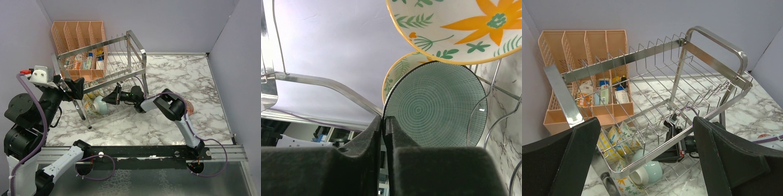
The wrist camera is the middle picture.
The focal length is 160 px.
Distance from the jaw tips to the orange-flower bowl at pixel <465, 24> along the approach axis?
Answer:
5.8 centimetres
Looking at the image, how far left or right of the fingertips is the orange-flower bowl at pixel <465, 24>?
Answer:
right by 7.2 centimetres
How far off is the teal-ribbed bowl at pixel <436, 108> from whoever took this picture?
Answer:
17.3 centimetres
Is the teal-ribbed bowl at pixel <436, 108> left or right of the robot hand?
Answer:
right
